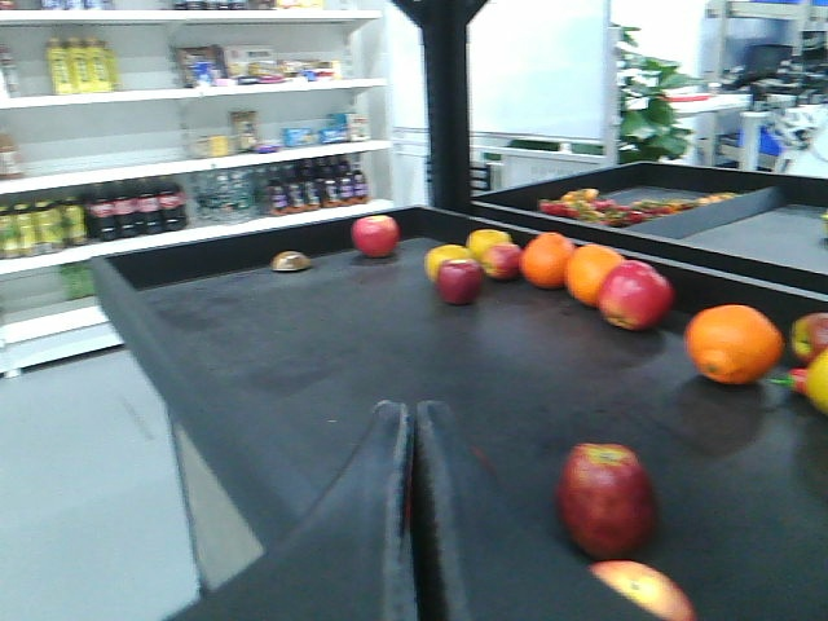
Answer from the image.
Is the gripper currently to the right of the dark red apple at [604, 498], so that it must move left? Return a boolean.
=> false
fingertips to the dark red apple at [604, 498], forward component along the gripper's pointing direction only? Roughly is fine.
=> I'd say 279 mm.
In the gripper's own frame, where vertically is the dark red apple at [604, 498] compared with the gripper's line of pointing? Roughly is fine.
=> 239 mm down in the tool frame.
